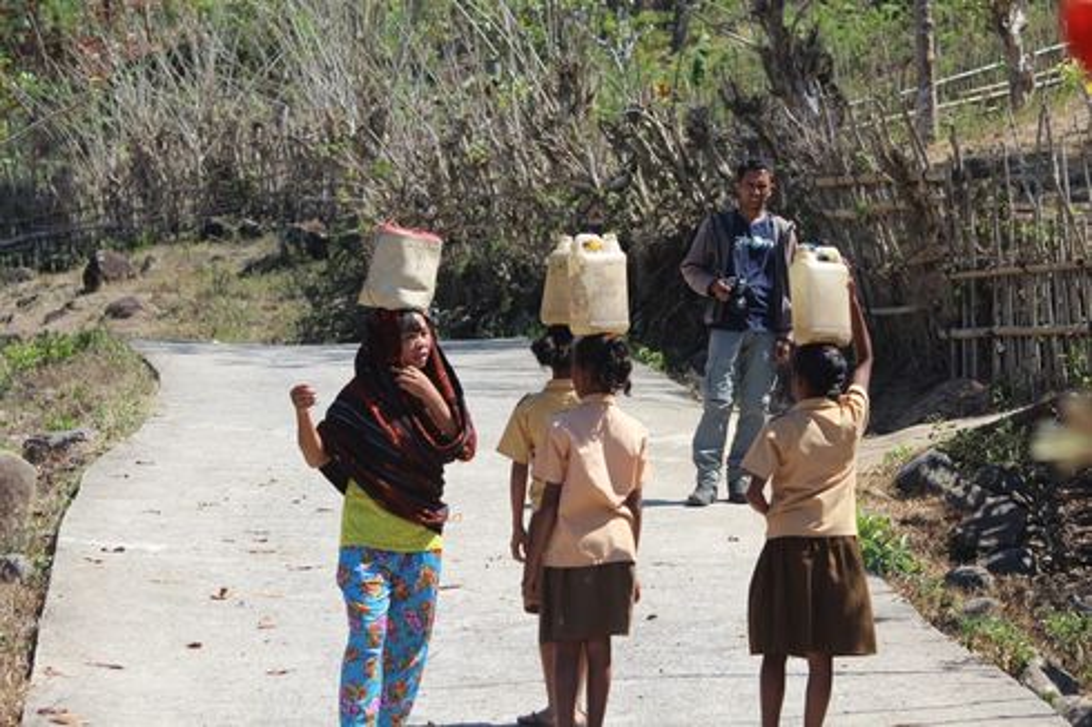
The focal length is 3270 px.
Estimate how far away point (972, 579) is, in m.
13.294
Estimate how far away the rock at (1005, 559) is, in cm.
1369.2
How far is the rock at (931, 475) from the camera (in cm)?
1626.6
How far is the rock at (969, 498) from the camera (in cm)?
1535.8
